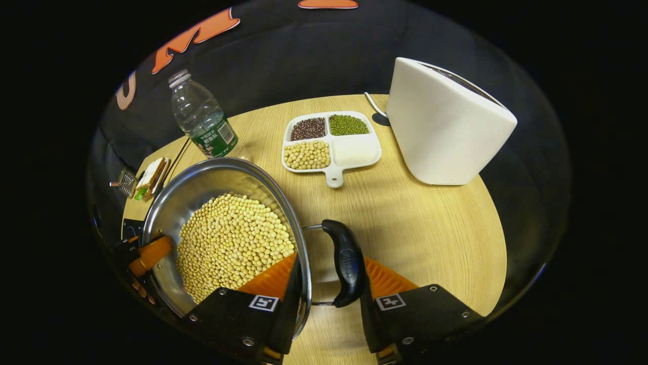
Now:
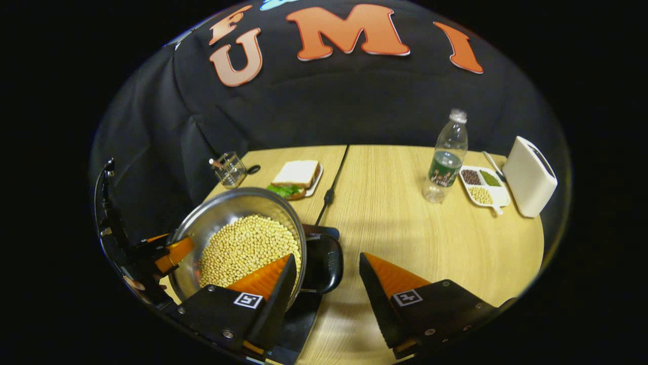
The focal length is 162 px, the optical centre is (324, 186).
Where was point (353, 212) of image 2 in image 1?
hidden
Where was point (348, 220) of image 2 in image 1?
hidden
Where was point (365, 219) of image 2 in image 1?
hidden
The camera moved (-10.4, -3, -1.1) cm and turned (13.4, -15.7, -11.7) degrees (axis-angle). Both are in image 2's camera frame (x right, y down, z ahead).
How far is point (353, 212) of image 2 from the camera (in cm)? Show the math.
In image 1: hidden, so can't triangulate
Estimated depth ≈ 27.7 cm
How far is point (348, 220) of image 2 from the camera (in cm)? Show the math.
In image 1: hidden, so can't triangulate
Estimated depth ≈ 26.6 cm
